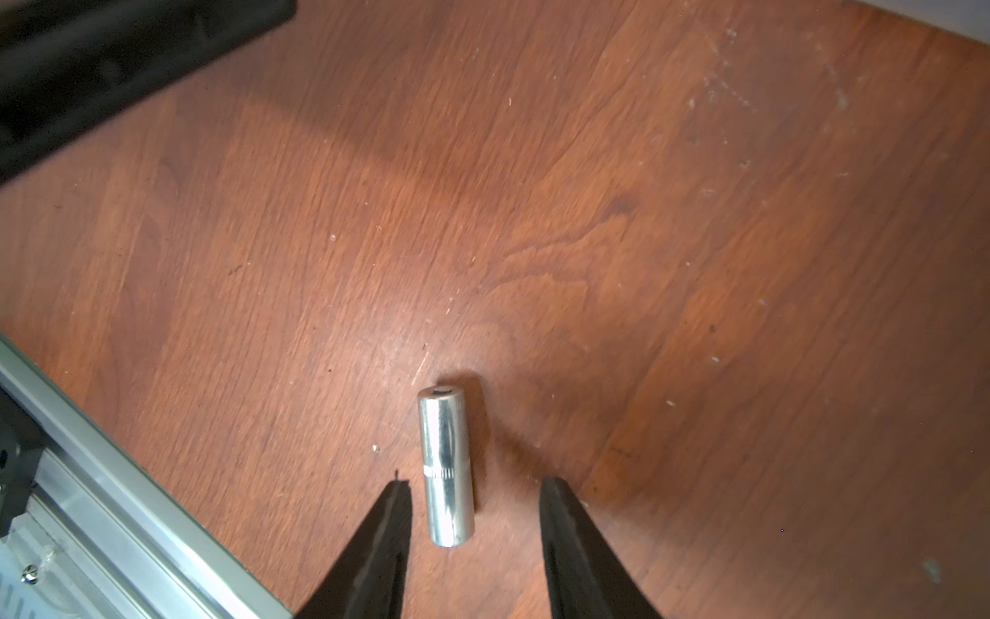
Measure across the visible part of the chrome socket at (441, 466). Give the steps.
Physical size ≈ 1.6 cm
Opposite edges: (423, 468), (470, 464)
Size in pixels = √((470 - 423)² + (468 - 464)²) = 47 px
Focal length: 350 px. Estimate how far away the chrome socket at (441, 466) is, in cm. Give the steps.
Distance from the camera = focal length × physical size / size in pixels = 350 × 1.6 / 47 = 11.9 cm
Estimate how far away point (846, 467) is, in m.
0.10
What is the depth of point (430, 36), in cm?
12.9
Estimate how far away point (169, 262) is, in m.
0.17
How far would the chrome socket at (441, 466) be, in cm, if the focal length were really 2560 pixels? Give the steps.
Distance from the camera = focal length × physical size / size in pixels = 2560 × 1.6 / 47 = 87.1 cm
